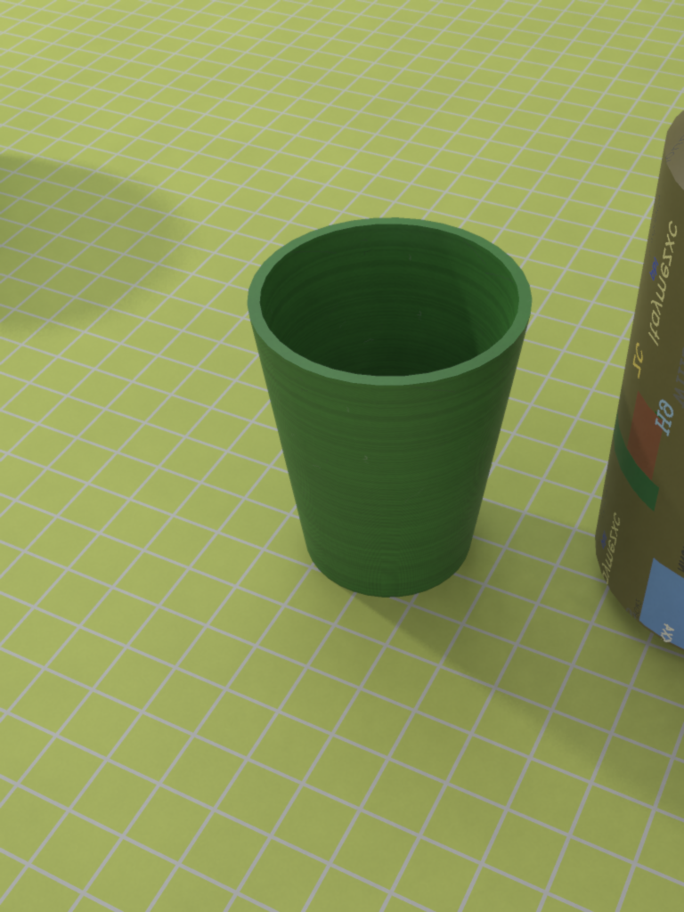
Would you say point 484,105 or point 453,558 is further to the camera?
point 484,105

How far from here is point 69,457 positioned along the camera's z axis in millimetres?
367

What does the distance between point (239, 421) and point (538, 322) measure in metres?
0.111

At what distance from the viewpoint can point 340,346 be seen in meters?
0.324

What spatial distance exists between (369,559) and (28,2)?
43.7cm

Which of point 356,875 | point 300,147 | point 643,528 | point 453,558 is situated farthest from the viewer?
point 300,147

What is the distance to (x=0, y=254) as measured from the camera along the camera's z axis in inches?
17.69

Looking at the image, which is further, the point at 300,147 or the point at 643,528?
the point at 300,147

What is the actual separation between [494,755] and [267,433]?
13.1 cm

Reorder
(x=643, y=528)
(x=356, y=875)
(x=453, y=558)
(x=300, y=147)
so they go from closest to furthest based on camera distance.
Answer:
(x=356, y=875) → (x=643, y=528) → (x=453, y=558) → (x=300, y=147)

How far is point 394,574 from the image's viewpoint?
315 mm

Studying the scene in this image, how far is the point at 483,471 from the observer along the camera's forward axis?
0.990 feet

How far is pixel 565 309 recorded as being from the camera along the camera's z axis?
1.365 feet

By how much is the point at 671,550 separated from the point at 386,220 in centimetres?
10.9

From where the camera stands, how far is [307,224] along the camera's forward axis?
45.9 cm

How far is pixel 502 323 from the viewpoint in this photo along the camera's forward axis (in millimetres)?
296

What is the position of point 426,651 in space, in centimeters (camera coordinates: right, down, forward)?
(2.2, 5.1, 31.0)

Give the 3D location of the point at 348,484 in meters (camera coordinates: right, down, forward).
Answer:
(0.002, 0.007, 0.289)

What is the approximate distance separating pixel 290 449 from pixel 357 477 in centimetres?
2.1

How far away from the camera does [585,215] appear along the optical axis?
459 millimetres

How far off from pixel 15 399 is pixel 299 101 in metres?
0.219

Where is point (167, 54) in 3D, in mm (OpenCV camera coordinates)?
(-83, -191, 570)
